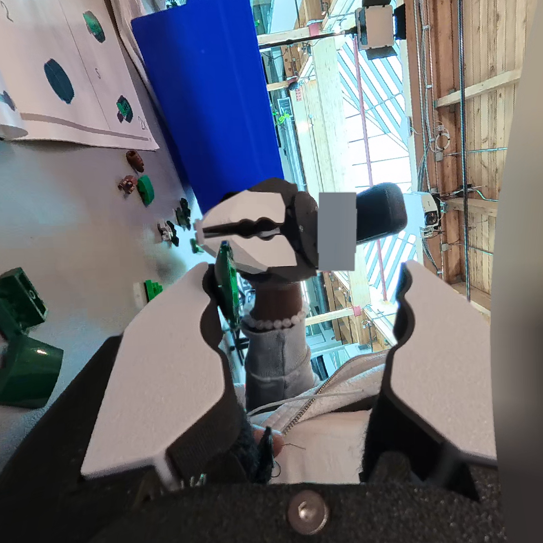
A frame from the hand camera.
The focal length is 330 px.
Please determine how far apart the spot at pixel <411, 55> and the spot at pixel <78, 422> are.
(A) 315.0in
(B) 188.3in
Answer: (B) 188.3in
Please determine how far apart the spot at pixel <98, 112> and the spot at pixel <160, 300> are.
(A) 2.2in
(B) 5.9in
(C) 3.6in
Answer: (B) 5.9in
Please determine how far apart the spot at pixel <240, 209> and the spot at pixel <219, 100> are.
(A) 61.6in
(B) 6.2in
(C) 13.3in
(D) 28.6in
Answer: (B) 6.2in
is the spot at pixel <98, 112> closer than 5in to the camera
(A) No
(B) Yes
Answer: (A) No
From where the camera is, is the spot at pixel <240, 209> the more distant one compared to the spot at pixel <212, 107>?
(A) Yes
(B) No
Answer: (B) No
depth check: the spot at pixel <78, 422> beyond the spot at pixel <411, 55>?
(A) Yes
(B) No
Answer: (B) No
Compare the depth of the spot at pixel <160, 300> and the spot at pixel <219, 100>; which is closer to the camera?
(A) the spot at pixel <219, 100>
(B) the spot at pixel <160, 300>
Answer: (B) the spot at pixel <160, 300>
